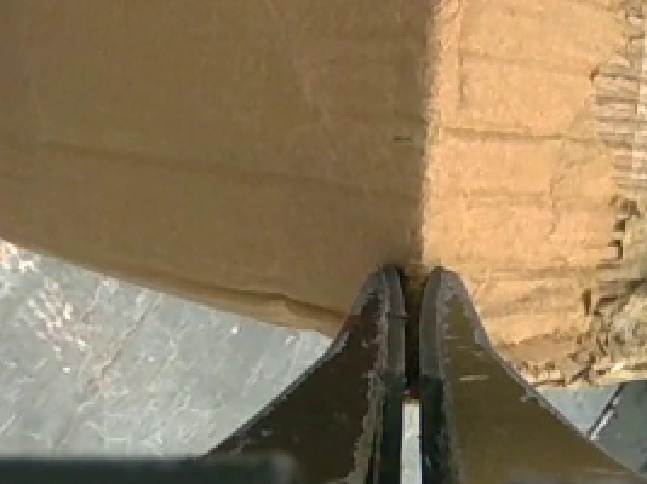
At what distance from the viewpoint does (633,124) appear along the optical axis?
0.570 ft

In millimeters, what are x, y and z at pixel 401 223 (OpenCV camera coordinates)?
(12, -3, 140)

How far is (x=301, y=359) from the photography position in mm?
367

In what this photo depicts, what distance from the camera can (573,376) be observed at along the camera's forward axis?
174 mm

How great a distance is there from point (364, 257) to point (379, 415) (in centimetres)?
5.5

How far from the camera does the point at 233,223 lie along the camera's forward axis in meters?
0.167

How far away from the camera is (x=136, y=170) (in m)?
0.191

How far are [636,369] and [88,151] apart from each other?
12.3cm

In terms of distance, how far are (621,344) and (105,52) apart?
0.121 m

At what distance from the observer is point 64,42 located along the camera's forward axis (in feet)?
0.705

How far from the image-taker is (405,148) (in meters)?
0.138

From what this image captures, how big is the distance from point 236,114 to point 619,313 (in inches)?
3.24

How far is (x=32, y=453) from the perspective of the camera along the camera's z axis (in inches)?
11.81

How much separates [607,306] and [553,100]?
0.147ft

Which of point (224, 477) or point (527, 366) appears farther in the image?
point (527, 366)

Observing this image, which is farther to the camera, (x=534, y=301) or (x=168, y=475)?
(x=534, y=301)

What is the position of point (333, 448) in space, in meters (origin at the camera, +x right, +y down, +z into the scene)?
(0.001, 0.017, 0.082)

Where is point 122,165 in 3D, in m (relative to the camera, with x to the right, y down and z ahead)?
(-0.040, -0.016, 0.196)

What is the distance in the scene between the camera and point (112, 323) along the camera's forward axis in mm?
310
